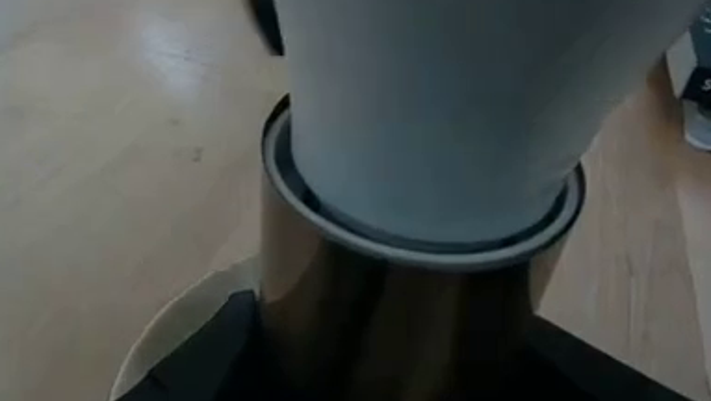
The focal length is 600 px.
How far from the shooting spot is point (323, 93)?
6.1 cm

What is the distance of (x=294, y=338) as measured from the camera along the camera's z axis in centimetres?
8.0

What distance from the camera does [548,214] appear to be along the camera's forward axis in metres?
0.07

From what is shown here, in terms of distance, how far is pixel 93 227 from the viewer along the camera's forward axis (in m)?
0.17

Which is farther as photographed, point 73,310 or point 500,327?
point 73,310

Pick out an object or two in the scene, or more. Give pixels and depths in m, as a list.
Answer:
- bulb (466, 52): 0.052 m

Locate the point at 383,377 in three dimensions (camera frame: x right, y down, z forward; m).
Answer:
(0.003, 0.023, 0.077)

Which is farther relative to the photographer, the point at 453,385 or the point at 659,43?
the point at 453,385

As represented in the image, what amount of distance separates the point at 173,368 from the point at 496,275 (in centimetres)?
4.2

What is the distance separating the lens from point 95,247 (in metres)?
0.16

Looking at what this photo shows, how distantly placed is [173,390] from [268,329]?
0.064 ft

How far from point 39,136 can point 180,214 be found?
6.1 centimetres

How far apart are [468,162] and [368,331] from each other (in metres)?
0.03

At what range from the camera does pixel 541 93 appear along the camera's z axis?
0.06 m

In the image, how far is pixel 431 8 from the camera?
5.0 centimetres

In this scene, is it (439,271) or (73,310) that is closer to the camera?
(439,271)

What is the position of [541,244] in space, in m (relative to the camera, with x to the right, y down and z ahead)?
(0.021, 0.005, 0.070)

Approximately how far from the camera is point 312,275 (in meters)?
0.07
